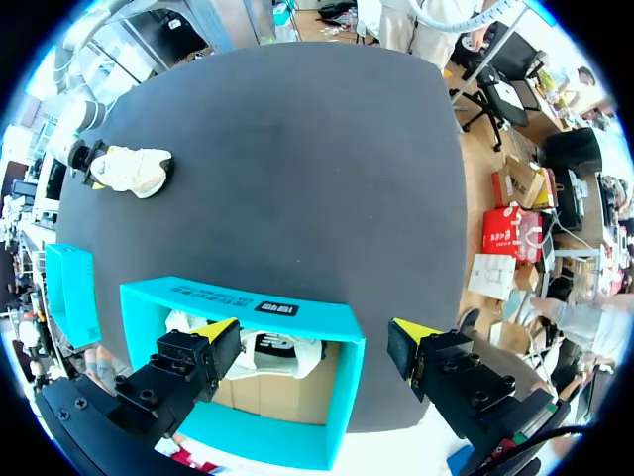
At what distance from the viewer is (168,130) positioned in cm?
37.6

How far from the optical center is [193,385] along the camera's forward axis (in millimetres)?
53

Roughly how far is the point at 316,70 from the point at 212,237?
43.4 cm

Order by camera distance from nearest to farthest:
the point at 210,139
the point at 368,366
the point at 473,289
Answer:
the point at 368,366 < the point at 210,139 < the point at 473,289

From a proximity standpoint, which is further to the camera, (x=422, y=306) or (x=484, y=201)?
(x=484, y=201)

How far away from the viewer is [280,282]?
35.1cm

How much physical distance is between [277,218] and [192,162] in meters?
0.236

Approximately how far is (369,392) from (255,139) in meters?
0.554

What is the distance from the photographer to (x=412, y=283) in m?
0.343

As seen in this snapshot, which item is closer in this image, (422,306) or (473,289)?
(422,306)

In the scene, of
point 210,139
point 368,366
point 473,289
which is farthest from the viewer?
point 473,289

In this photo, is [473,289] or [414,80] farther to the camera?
[473,289]

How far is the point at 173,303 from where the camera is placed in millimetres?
220

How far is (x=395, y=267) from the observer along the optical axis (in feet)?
1.132

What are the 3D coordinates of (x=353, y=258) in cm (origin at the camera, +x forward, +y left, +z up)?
(34.9, -6.3, -2.6)

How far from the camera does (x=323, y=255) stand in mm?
351

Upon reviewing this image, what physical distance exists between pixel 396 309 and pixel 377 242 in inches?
4.98

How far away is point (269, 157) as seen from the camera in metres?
0.361

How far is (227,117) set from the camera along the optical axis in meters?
0.369

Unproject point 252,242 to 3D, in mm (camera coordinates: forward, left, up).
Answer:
(356, 111, 1)

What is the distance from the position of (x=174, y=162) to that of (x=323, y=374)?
0.542 m

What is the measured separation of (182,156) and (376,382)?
0.629m

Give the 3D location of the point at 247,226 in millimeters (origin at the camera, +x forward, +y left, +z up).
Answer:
(357, 121, 29)
